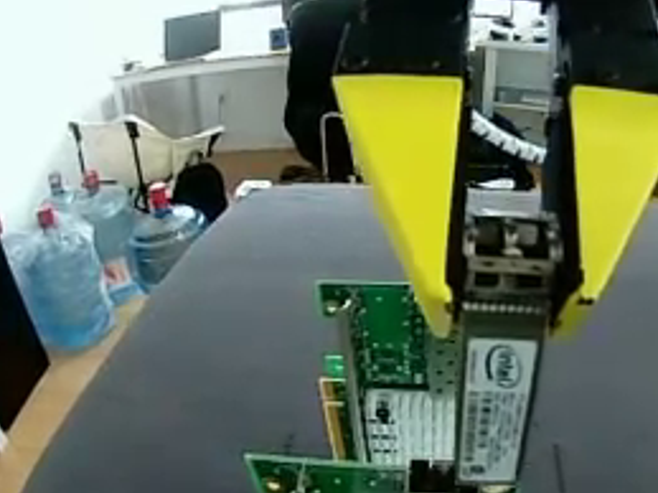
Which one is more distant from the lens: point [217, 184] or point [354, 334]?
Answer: Point [217, 184].
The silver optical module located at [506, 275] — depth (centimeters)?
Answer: Around 9.1 centimetres.
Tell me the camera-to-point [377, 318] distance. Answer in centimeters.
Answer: Around 18.6 centimetres.
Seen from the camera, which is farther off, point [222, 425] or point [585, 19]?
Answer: Point [222, 425].
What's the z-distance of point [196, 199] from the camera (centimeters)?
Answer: Around 212.9 centimetres.
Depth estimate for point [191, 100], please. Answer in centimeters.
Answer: Around 327.3 centimetres.
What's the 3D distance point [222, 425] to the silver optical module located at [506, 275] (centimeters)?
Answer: Around 28.7 centimetres.
